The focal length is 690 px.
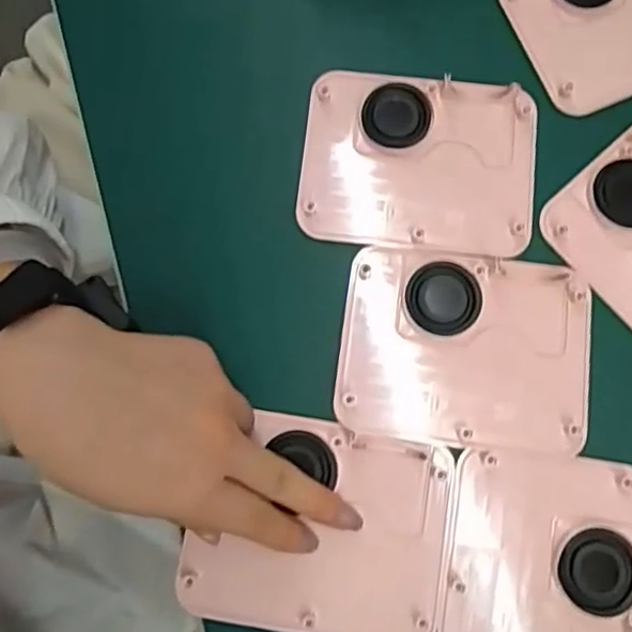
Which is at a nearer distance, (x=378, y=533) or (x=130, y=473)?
(x=130, y=473)

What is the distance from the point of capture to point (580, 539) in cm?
34.0

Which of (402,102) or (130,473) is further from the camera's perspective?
(402,102)

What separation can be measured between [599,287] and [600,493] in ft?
0.34

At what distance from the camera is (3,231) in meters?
0.31

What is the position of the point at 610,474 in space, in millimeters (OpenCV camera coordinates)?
(146, 77, 346)

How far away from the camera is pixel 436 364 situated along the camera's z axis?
0.35 m

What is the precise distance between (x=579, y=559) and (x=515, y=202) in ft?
0.58

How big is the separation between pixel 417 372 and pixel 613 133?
0.557 ft

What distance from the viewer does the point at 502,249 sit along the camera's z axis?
0.36 m

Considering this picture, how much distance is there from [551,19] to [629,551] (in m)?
0.28

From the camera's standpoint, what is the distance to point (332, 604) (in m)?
0.35

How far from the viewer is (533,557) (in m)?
0.34

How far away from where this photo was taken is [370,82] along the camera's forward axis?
1.220 feet

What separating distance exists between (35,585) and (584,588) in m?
0.30

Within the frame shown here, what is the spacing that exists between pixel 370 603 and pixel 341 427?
0.273ft

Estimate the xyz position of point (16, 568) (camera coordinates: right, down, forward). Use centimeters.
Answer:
(-16.4, 13.7, 40.8)

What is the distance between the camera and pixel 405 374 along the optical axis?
354 mm

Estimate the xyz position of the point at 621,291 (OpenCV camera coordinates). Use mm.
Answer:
(160, -13, 353)

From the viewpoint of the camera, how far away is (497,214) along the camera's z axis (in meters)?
0.36

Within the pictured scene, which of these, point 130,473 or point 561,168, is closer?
point 130,473
